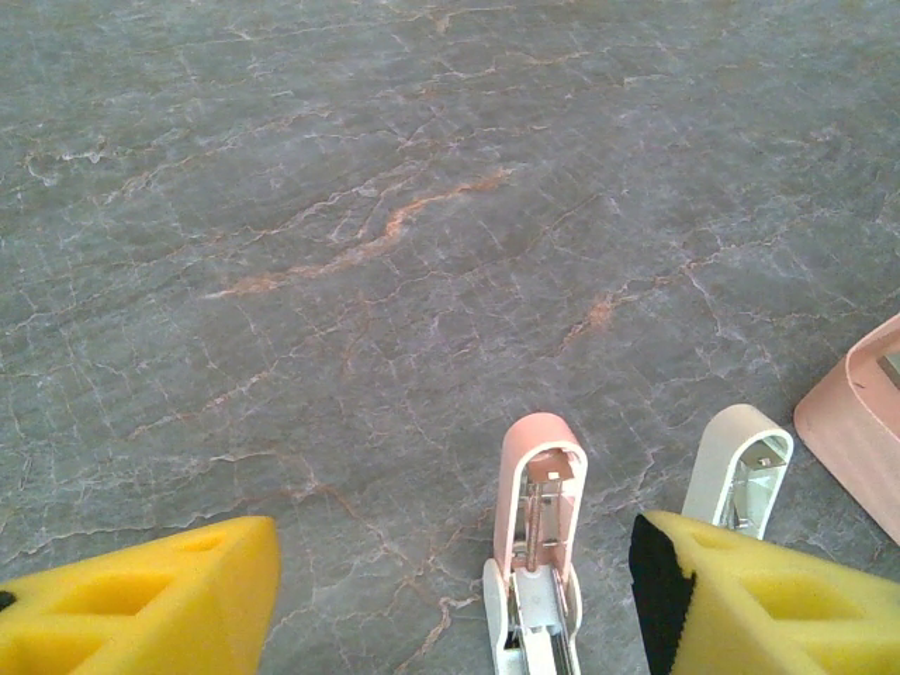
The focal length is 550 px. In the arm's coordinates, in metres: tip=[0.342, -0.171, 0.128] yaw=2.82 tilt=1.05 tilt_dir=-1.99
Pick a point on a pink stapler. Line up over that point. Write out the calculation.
Pink stapler: pixel (542, 495)
Where the gripper would land: (401, 627)
Error right in the picture ≈ 0.036 m
Error up in the picture ≈ 0.029 m
Picture right, in the arm's axes = (cos(yaw), sin(yaw)) = (cos(2.82), sin(2.82)) = (-0.949, 0.316)
Picture up, in the arm's axes = (-sin(yaw), cos(yaw)) = (-0.316, -0.949)
Move = error right × picture right + error up × picture up = 0.036 × (-0.949, 0.316) + 0.029 × (-0.316, -0.949) = (-0.043, -0.016) m
Goal = tip + move = (0.342, -0.171) + (-0.043, -0.016) = (0.299, -0.187) m
Length of the move = √((-0.043)² + (-0.016)²) = 0.046 m
Lined up before moving (within 0.02 m)? 0.046 ≥ 0.02, so no
